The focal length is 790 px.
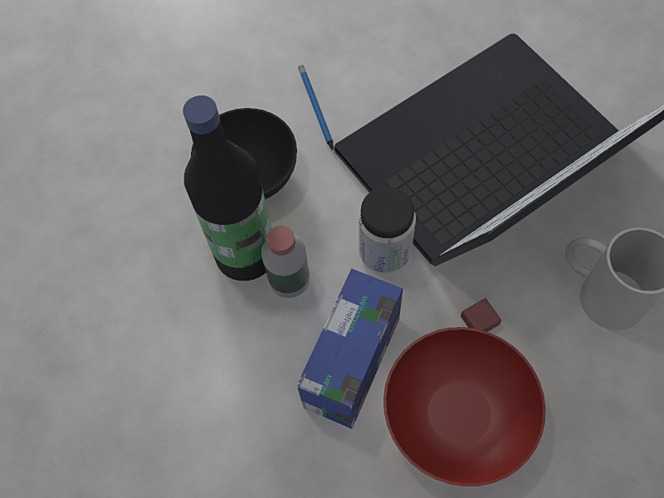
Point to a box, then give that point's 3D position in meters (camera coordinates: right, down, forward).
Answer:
(350,348), at (0.019, 0.102, 0.808)

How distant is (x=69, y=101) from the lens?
107.2cm

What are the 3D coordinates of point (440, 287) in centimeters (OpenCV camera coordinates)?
(12.9, 4.6, 93.7)

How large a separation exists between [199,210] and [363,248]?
0.209m

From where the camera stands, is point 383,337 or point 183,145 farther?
point 183,145

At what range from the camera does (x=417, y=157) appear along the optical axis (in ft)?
3.284

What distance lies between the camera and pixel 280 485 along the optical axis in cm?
84.6

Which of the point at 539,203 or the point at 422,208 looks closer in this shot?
the point at 539,203

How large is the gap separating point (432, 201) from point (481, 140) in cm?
11.0

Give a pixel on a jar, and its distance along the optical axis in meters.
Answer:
(386, 229), 0.852 meters

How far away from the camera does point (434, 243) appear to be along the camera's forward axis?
949mm

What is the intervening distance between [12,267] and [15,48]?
345mm

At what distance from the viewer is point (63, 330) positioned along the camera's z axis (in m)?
0.931

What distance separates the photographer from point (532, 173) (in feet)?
3.227

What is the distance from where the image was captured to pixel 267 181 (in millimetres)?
1002

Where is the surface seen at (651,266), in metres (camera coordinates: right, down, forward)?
(0.358, 0.020, 0.881)

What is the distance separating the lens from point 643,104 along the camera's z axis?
3.403ft

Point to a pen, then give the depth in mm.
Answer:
[316,106], 1043 mm

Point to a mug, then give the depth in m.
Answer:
[631, 266], 0.911 m

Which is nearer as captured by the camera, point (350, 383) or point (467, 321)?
point (350, 383)

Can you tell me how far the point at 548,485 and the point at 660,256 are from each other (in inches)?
10.87
